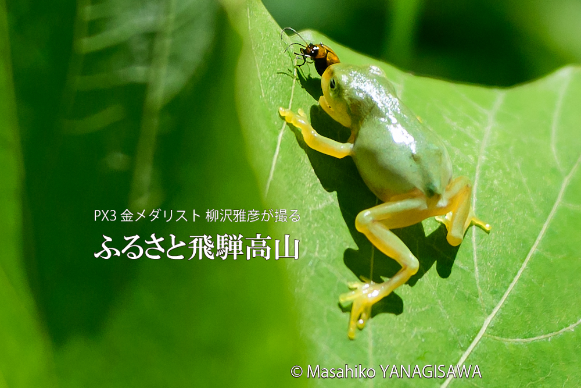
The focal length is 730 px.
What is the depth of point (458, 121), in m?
0.104
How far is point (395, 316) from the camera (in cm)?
8.6
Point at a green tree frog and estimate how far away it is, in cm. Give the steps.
Location: (388, 172)
Endpoints: (358, 67), (416, 270)
Apparent size = √((416 − 358)² + (270 − 67)²) = 211 px
Actual size ≈ 2.7 cm
Depth = focal length × actual size / apparent size = 730 × 2.7 / 211 = 9.3 cm
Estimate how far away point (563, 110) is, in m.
0.114
